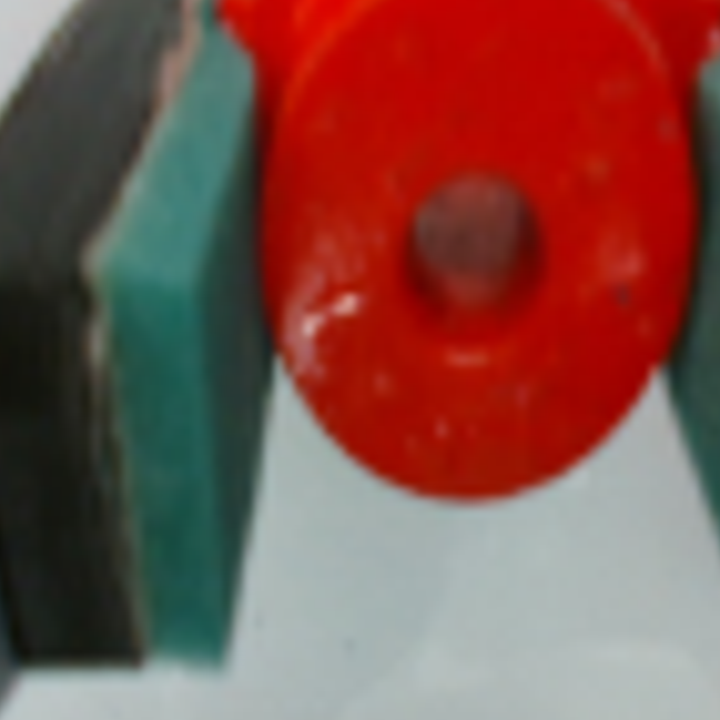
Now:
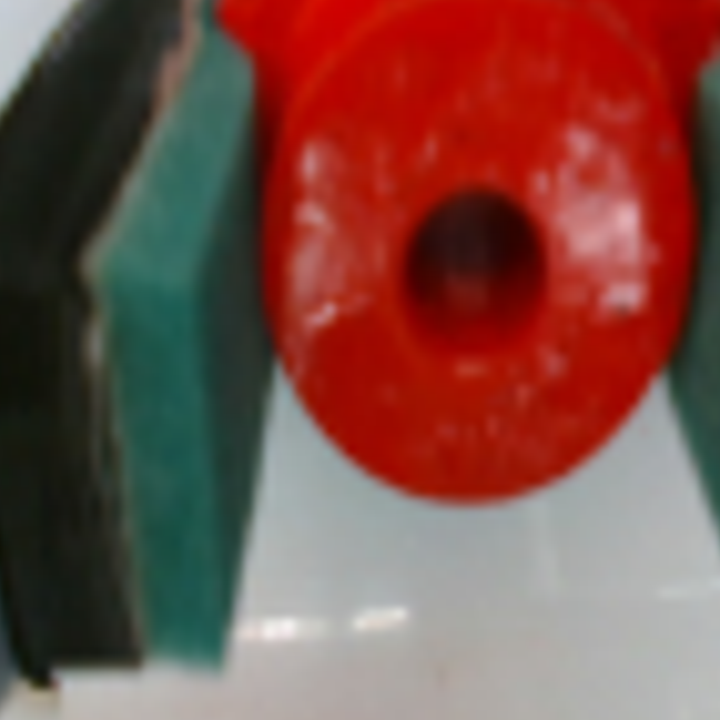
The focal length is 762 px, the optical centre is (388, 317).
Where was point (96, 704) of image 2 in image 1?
out of view
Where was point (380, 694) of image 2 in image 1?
out of view
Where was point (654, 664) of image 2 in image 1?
out of view
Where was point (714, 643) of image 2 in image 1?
out of view
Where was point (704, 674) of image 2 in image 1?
out of view
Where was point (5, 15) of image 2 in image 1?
out of view
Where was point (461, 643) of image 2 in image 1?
out of view
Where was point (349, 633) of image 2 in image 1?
out of view
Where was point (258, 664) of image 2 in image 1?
out of view
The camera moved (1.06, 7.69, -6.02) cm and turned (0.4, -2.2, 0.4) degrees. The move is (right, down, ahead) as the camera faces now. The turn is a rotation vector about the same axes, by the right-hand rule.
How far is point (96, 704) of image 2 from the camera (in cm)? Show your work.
Match in image 1: out of view, so can't triangulate
Estimated depth ≈ 44.1 cm
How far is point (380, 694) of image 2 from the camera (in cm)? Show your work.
Match in image 1: out of view, so can't triangulate
Estimated depth ≈ 44.0 cm
